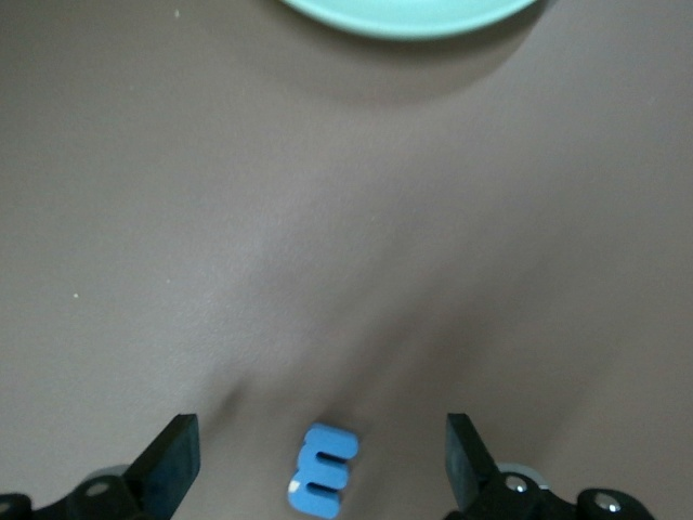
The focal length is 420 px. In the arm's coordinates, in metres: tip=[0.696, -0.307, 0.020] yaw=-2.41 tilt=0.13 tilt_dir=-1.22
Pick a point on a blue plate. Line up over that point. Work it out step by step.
Blue plate: at (381, 18)
Spot straight below the gripper: (324, 402)
Gap right in the image ≈ 0.029 m
Gap up in the image ≈ 0.176 m
Image right, in the arm's axes = (cos(yaw), sin(yaw)) = (cos(-2.41), sin(-2.41)) = (-0.744, -0.668)
Image up, in the arm's axes = (-sin(yaw), cos(yaw)) = (0.668, -0.744)
Move = gap right * image right + gap up * image up = 0.029 * (-0.744, -0.668) + 0.176 * (0.668, -0.744) = (0.096, -0.150) m
Goal = tip + move = (0.696, -0.307) + (0.096, -0.150) = (0.792, -0.457) m
Length of the move = sqrt(0.096^2 + (-0.150)^2) = 0.178 m
Lined up before moving (within 0.02 m)? 0.178 >= 0.02, so no
